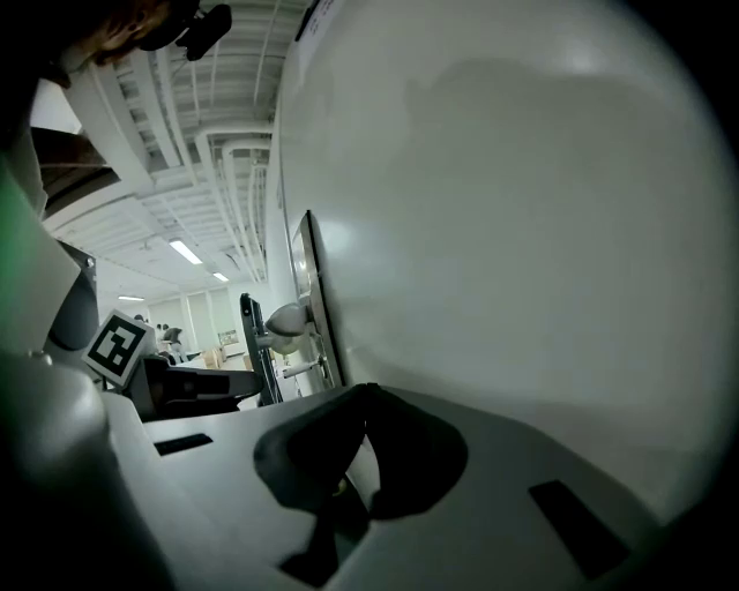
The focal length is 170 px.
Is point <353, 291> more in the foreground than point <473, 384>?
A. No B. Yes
A
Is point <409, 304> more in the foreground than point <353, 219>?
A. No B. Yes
B
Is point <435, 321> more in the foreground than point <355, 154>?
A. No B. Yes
B
